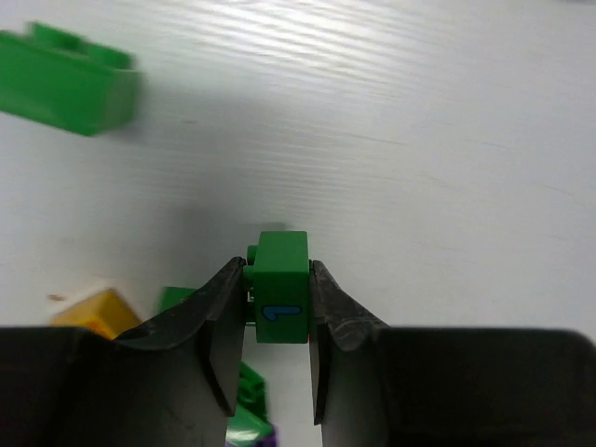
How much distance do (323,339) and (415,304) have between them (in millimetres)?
138

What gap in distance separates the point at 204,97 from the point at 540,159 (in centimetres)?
15.8

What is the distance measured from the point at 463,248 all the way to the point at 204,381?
15.6 cm

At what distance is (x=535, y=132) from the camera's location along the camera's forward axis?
6.62 inches

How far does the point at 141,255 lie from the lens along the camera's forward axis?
0.16m

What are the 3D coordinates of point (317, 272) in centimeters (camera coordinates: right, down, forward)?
(0.9, 1.5, 12.5)

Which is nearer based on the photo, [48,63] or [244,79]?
[48,63]

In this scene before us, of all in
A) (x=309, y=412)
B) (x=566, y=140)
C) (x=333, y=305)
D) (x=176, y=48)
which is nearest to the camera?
(x=333, y=305)

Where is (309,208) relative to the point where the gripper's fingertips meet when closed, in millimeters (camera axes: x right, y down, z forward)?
(14, -25, 17)

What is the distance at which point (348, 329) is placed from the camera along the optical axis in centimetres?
7.8

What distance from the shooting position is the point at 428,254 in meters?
0.18

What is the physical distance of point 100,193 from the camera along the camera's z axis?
0.494 feet

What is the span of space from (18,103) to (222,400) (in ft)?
0.31

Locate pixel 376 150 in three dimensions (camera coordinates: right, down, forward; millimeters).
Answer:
(38, -34, 161)

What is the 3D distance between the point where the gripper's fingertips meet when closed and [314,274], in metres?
0.03

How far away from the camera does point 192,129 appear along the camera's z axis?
0.15 meters

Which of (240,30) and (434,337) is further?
(240,30)

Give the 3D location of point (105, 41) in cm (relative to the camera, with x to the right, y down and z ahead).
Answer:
(-6.7, -6.7, 13.1)

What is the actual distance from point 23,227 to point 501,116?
21.3 centimetres

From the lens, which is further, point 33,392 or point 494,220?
point 494,220

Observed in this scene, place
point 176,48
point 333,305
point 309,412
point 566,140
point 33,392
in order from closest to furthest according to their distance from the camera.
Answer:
point 33,392 → point 333,305 → point 176,48 → point 566,140 → point 309,412

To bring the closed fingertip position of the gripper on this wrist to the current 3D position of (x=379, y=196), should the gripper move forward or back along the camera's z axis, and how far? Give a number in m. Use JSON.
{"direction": "forward", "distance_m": 0.020}

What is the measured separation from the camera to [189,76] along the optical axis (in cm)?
13.9

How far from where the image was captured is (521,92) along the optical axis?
0.16 m

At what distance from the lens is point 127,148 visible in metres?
0.15

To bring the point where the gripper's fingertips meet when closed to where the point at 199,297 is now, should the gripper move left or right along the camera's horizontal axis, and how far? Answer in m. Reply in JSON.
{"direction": "left", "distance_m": 0.020}

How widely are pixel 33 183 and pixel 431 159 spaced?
16.9 cm
